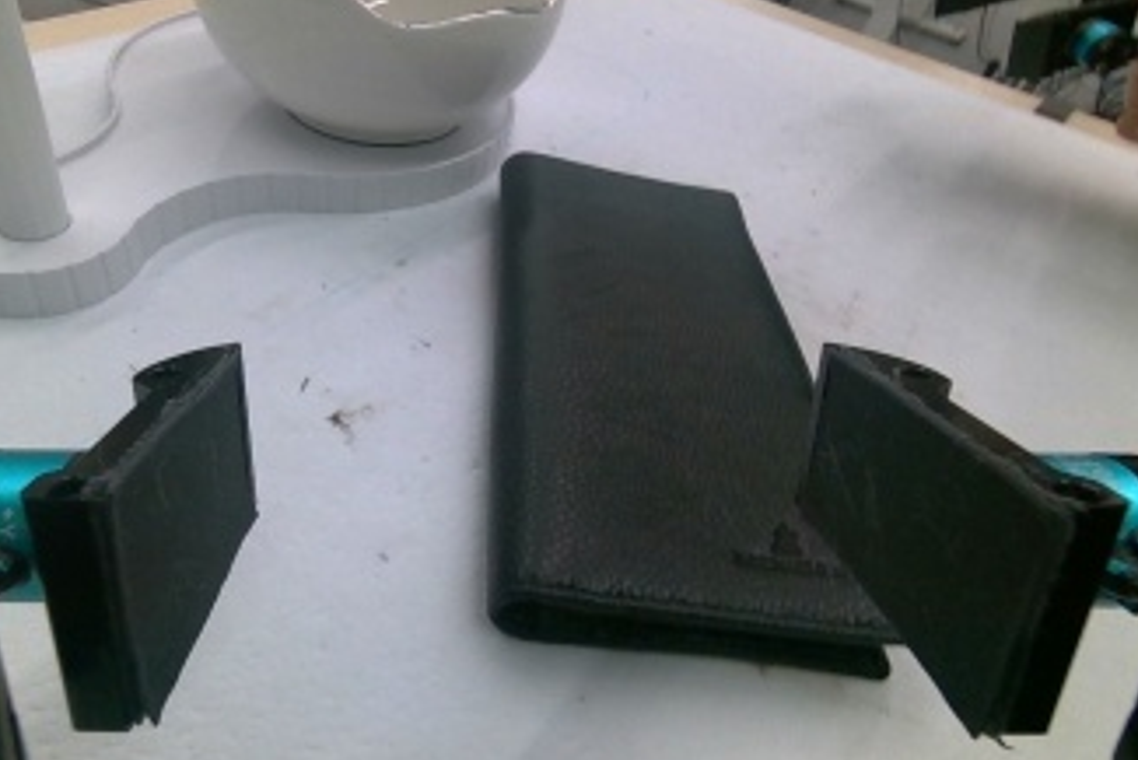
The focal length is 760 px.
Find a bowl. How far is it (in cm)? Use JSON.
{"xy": [383, 43], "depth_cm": 23.5}
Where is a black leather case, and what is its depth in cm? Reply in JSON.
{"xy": [656, 555], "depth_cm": 16.7}
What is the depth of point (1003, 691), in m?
0.069
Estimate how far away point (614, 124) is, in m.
0.364
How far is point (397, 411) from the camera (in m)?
0.211
